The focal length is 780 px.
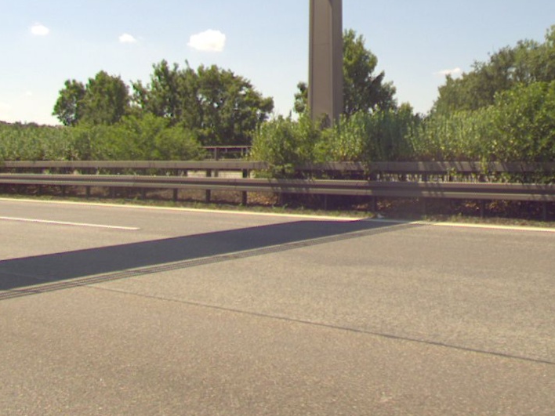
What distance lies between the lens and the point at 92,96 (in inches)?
2483

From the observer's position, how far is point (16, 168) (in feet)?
87.3

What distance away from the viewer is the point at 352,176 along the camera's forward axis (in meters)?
17.8

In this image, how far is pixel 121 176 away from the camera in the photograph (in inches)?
931

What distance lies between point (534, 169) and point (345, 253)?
16.8 ft

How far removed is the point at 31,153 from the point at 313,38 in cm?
1166

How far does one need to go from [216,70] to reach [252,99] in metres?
4.44

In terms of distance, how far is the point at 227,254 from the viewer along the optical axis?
1134cm

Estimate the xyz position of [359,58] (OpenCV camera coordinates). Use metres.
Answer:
(4.74, -8.36, 44.36)

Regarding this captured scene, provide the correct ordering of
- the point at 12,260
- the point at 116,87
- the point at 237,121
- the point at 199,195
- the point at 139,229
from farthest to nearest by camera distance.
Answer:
the point at 116,87
the point at 237,121
the point at 199,195
the point at 139,229
the point at 12,260

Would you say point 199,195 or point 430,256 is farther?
point 199,195

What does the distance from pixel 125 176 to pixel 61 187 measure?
2231mm

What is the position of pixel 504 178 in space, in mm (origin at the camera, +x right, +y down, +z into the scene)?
(4321, -539, 14569)

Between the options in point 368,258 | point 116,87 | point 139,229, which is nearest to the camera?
point 368,258

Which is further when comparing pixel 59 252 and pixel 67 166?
pixel 67 166

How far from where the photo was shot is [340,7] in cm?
1883

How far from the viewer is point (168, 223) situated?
16401mm

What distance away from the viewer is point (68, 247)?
41.7ft

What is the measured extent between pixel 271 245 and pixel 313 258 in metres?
1.67

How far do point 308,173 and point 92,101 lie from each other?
150 feet

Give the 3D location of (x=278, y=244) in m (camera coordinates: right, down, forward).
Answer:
(0.03, 0.55, 12.47)

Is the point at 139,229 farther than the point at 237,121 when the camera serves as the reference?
No

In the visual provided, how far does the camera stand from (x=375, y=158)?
55.8 ft
